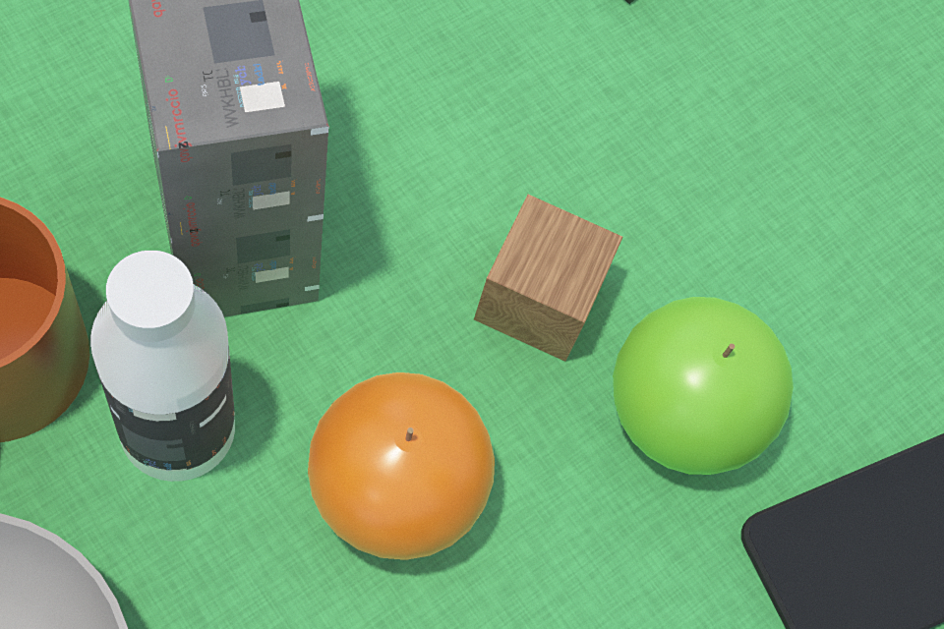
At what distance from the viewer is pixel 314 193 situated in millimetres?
570

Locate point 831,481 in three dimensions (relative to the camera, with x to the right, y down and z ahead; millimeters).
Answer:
(166, 77, 659)

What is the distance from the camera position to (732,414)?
1.971 ft

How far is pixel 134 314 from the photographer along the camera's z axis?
0.50m

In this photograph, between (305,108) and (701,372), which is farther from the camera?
(701,372)

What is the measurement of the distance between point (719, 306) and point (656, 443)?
66 mm

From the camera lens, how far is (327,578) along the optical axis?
0.62 m

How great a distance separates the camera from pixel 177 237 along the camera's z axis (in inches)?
22.71

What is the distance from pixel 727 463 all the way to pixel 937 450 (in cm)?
12.1

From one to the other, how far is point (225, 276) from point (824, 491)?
0.29 meters

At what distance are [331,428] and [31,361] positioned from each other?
0.400ft

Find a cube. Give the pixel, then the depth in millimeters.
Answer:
(547, 277), 637 millimeters

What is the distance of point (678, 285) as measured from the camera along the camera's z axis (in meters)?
0.70

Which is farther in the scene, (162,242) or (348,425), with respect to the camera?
(162,242)

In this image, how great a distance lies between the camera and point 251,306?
0.66m

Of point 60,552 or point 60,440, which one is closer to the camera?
point 60,552

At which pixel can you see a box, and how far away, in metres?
(236, 145), 0.522 metres

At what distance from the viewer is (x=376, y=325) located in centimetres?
66.9

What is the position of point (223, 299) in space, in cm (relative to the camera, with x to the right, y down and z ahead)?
(-11.1, -0.7, 64.2)
